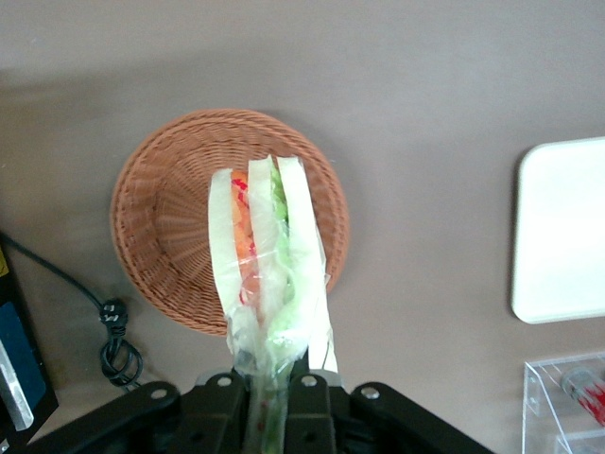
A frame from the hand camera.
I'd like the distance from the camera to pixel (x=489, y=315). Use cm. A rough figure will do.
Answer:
Around 56 cm.
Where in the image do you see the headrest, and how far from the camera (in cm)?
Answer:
I can't find the headrest in this picture.
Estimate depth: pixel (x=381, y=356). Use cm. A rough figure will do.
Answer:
Somewhere near 58 cm.
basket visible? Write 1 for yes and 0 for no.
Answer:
1
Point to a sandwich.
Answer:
(x=267, y=255)
